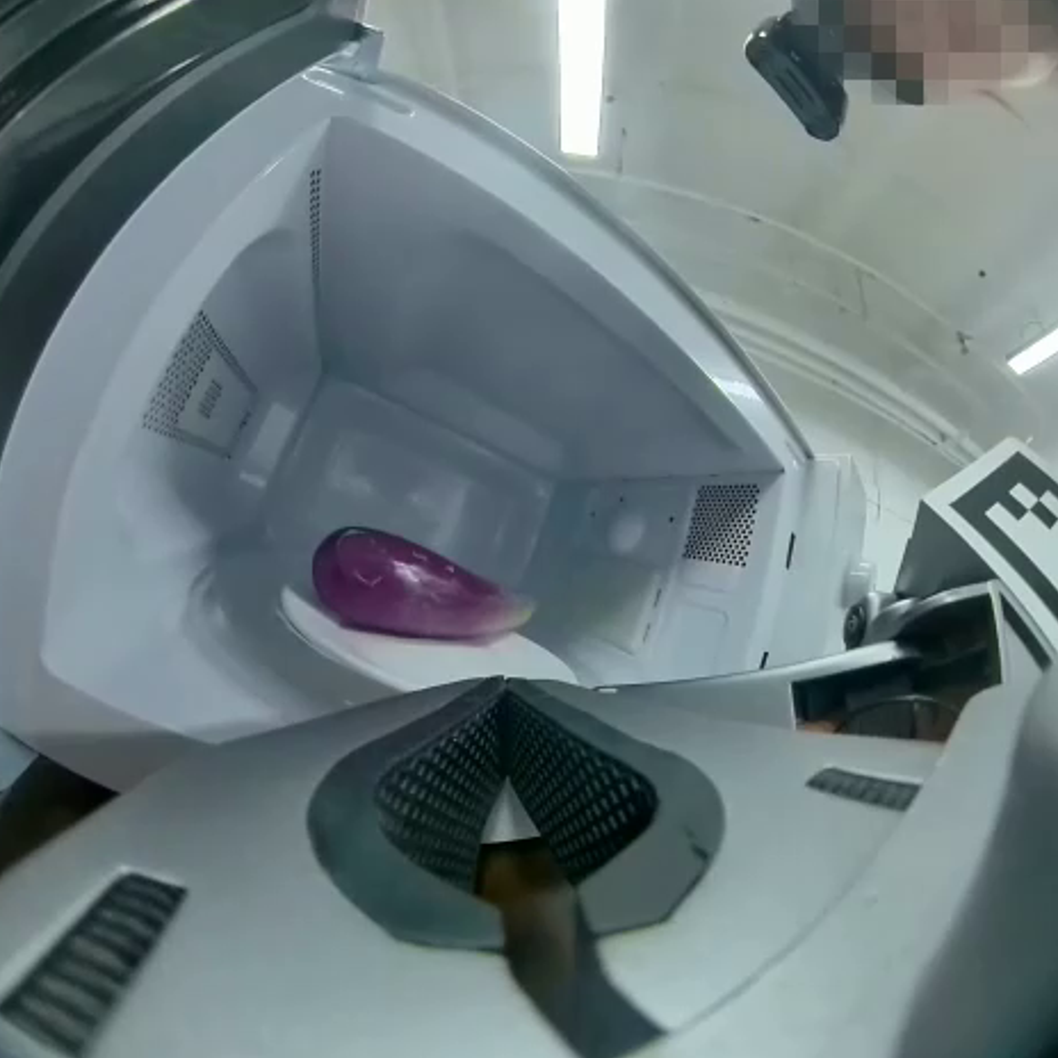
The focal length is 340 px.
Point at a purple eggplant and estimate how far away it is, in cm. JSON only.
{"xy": [404, 587], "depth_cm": 14.4}
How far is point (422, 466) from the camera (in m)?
0.33
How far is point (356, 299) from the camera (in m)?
0.17
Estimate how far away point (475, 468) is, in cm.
35.6
